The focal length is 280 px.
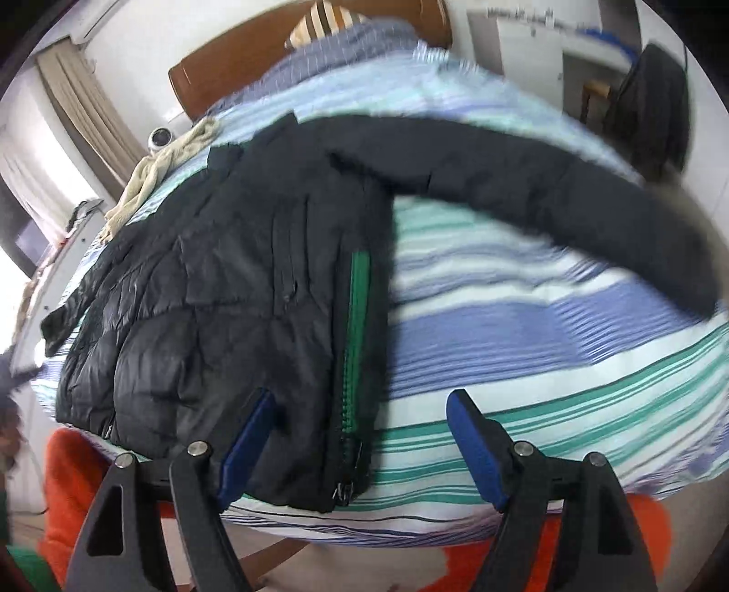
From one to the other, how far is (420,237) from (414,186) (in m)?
0.063

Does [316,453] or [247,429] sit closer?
[247,429]

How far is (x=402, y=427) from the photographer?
0.138 m

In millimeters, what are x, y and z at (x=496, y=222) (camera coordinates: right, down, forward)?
(112, -76, 203)

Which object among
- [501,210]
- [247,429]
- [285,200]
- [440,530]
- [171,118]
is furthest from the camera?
[171,118]

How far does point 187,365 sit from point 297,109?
0.785 meters

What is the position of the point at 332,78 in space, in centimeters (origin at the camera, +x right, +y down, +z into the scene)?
(-11.3, -93.5, 81.0)

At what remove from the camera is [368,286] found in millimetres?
156

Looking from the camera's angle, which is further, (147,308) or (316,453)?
(147,308)

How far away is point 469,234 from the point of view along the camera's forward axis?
203 mm

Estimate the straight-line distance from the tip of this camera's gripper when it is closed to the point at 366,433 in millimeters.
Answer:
21

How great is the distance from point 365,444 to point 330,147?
29.9 centimetres

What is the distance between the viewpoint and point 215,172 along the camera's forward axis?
1.410 ft

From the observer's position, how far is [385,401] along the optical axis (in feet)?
0.490

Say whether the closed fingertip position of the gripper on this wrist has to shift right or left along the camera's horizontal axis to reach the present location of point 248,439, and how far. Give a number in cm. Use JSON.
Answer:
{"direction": "left", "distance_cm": 3.8}

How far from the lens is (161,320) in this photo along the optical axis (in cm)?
18.2

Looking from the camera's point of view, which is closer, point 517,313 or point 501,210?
point 517,313

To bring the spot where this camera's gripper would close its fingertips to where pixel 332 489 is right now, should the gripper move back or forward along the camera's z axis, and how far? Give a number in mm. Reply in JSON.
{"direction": "back", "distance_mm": 24}

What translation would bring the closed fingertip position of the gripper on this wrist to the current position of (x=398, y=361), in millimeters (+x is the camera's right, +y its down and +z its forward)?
(21, -9, 32)

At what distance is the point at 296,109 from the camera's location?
0.628 metres

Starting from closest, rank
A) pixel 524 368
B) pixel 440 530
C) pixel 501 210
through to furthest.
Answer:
pixel 440 530, pixel 524 368, pixel 501 210

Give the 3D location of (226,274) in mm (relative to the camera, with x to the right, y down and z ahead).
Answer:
(-101, -29, 192)

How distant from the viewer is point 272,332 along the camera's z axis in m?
0.143

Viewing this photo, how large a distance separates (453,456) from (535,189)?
20.4 centimetres

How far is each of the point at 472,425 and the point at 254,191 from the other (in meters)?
0.316

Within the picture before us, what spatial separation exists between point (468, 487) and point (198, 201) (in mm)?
462

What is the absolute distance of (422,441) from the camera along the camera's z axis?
0.130m
